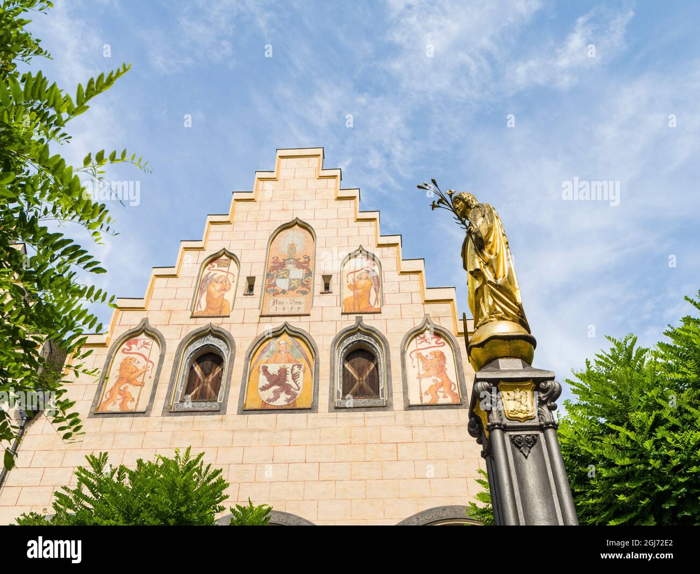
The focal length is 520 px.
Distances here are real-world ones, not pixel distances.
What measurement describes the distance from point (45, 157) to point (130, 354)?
377 inches

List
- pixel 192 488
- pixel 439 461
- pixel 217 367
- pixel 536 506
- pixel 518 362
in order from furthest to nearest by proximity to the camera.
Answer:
pixel 217 367 > pixel 439 461 > pixel 192 488 > pixel 518 362 > pixel 536 506

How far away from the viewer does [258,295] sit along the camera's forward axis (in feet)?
44.1

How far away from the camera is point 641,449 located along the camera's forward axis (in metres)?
6.31

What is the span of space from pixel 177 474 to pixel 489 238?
17.3ft

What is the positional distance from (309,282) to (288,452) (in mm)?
4530

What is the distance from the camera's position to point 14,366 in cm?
391

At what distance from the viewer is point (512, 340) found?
5449 millimetres

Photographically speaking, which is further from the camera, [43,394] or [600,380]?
[600,380]

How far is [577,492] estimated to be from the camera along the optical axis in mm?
6910

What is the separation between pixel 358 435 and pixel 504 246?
615 centimetres

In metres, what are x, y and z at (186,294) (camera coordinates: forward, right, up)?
(13.60, -4.25, -0.18)

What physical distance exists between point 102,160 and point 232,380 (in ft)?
27.9

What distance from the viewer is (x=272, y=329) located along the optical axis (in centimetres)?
1272

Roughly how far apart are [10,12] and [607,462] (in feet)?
26.4

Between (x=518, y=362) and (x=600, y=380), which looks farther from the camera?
(x=600, y=380)

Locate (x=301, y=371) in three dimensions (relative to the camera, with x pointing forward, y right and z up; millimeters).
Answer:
(12055, -1120, -1930)

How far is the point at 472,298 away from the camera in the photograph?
6188mm

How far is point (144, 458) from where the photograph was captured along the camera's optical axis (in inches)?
427

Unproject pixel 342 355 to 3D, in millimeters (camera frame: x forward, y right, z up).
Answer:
(12328, -171, -1619)

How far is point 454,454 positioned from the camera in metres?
10.6

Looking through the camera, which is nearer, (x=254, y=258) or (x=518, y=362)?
(x=518, y=362)

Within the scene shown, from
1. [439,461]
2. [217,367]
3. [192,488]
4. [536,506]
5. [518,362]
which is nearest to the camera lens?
[536,506]
